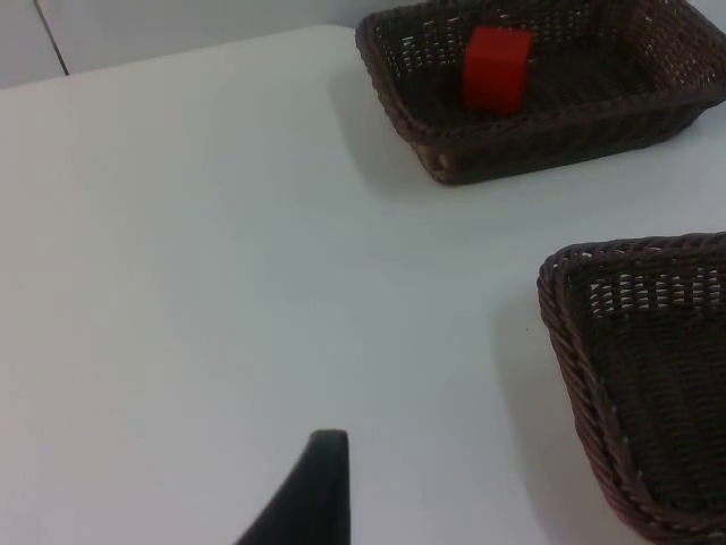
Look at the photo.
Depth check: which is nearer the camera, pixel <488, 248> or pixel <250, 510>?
pixel <250, 510>
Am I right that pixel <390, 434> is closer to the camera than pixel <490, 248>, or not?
yes
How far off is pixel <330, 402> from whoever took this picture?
45.1 centimetres
